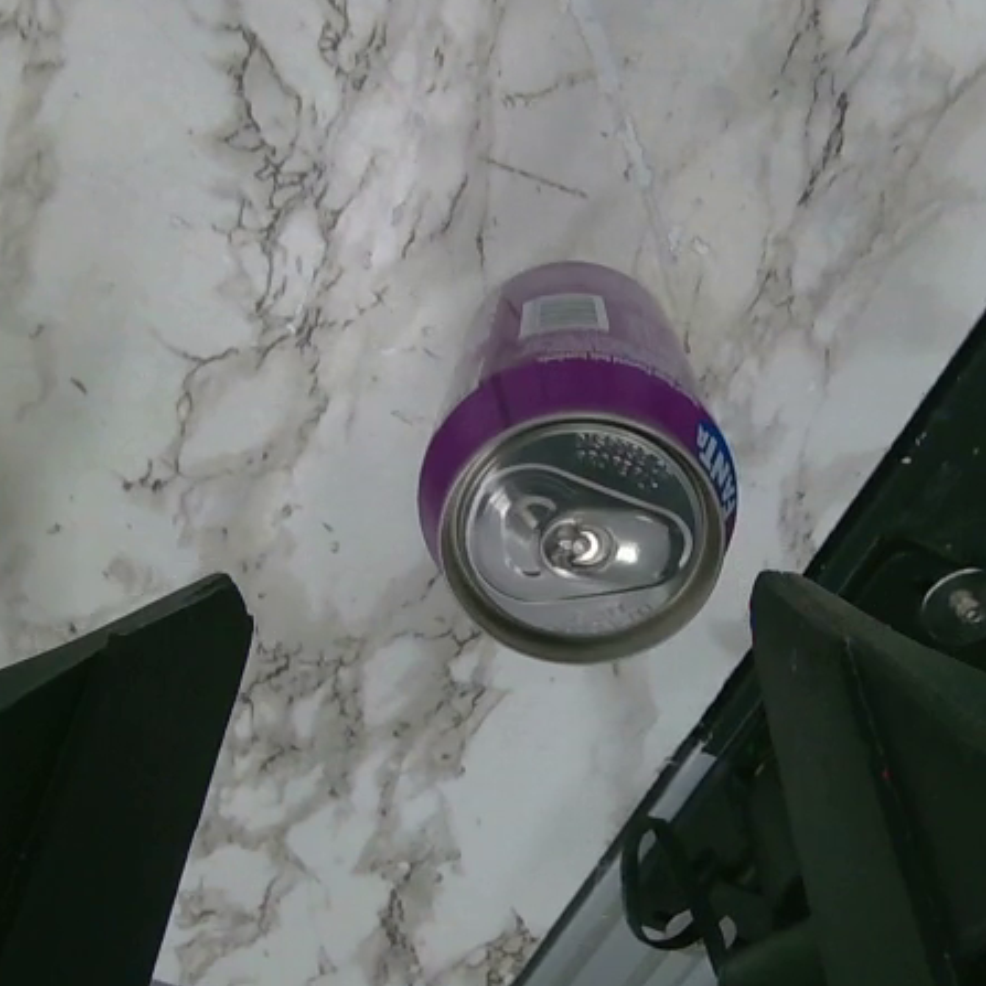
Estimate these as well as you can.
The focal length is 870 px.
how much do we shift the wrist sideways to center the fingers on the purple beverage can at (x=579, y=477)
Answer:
1.5 centimetres to the right
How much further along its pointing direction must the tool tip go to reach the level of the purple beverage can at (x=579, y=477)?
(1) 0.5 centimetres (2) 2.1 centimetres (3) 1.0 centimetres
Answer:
2
